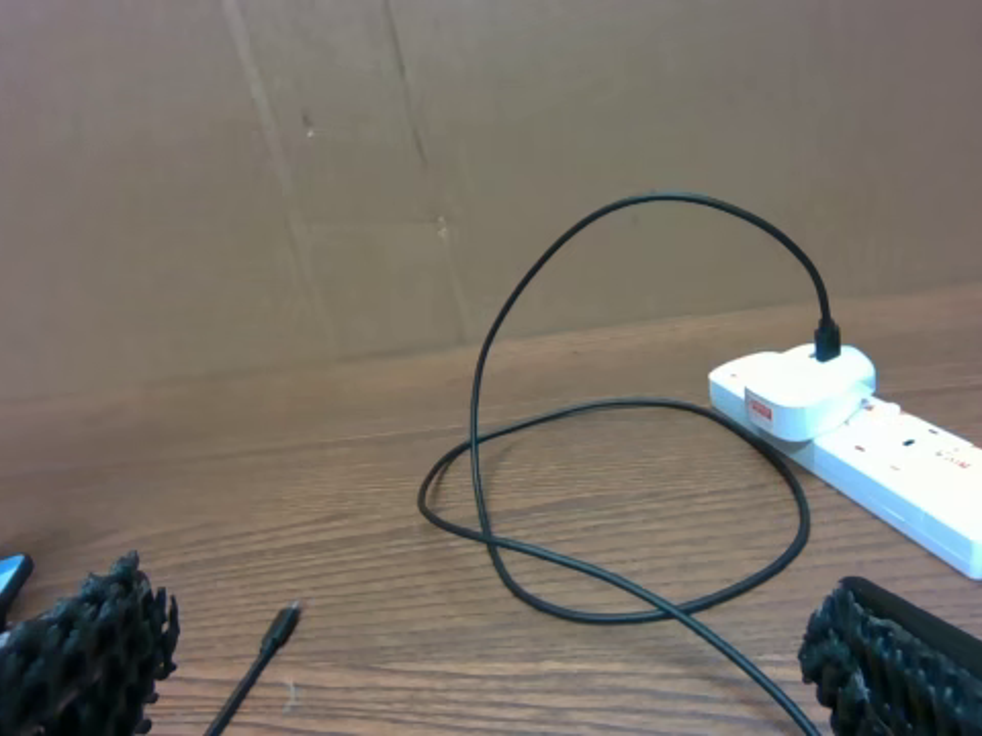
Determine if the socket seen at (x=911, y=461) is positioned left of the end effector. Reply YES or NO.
NO.

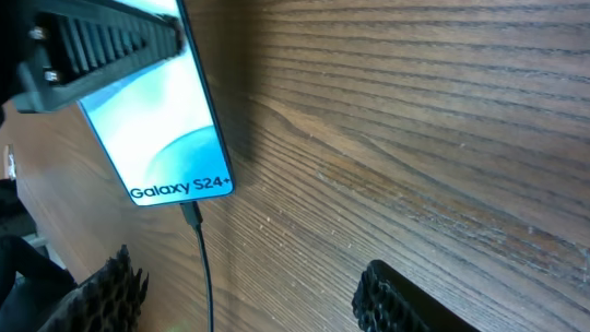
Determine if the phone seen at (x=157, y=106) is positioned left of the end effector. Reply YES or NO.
YES.

